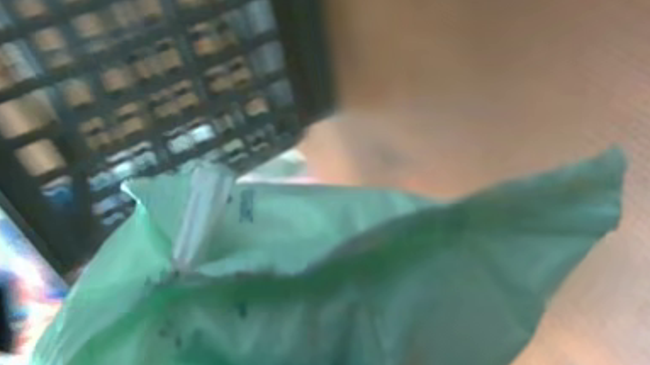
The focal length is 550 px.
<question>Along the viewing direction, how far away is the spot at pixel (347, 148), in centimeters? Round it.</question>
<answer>54 centimeters.</answer>
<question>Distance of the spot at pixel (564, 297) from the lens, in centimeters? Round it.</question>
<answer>26 centimeters.</answer>
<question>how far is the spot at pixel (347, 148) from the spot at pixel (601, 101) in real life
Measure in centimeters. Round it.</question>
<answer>36 centimeters.</answer>
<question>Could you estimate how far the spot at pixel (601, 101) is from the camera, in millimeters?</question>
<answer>188 millimeters.</answer>
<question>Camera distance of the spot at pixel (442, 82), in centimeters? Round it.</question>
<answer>29 centimeters.</answer>
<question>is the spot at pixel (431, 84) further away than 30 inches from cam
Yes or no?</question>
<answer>No.</answer>
